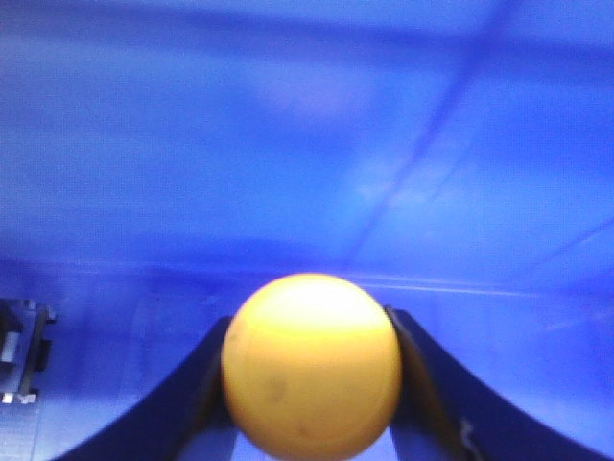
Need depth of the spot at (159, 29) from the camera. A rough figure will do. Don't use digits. Seventy-seven millimetres
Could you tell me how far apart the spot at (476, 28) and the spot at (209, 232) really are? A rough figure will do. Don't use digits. Ninety-seven millimetres
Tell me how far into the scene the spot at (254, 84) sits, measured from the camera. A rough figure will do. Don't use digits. Eighty-eight millimetres
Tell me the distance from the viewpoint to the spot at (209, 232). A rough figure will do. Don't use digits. One hundred forty-five millimetres
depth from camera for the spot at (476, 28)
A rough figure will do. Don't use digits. Seventy-six millimetres
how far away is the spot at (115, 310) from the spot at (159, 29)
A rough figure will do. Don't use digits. One hundred nineteen millimetres
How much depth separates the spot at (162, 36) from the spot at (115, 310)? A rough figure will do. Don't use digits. Eighty-nine millimetres
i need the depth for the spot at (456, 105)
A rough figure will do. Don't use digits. Ninety-two millimetres
